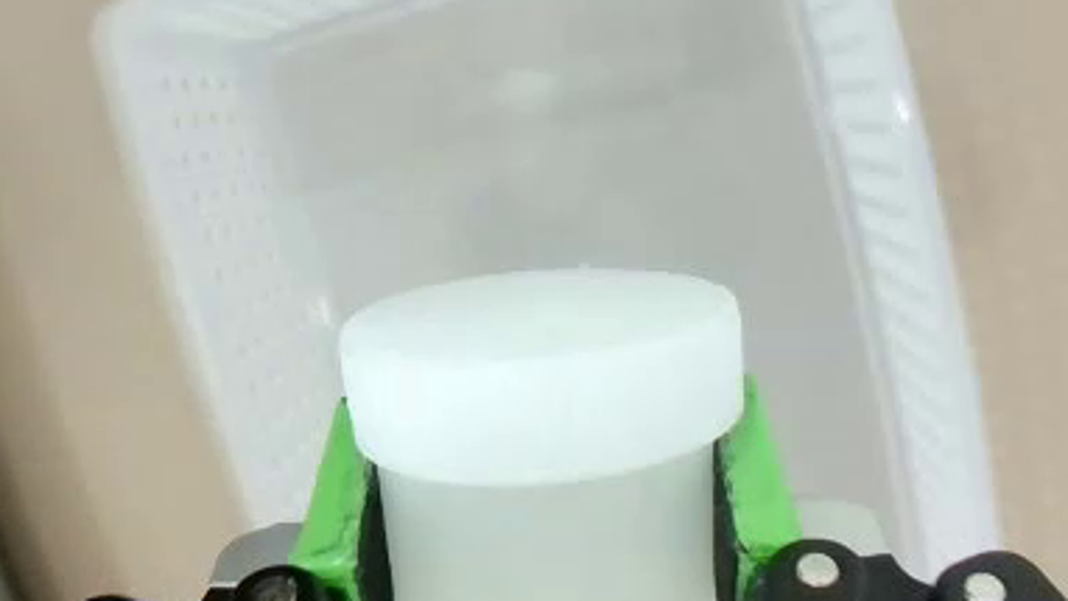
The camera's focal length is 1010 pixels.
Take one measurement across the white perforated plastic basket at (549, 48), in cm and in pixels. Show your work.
True size ≈ 21.2 cm
Opposite edges: (186, 339), (927, 157)
Size in the image = sqrt((927 - 186)^2 + (339 - 157)^2) = 763 px
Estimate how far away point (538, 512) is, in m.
0.123
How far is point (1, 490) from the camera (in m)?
0.383
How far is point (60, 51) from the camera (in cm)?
35.5
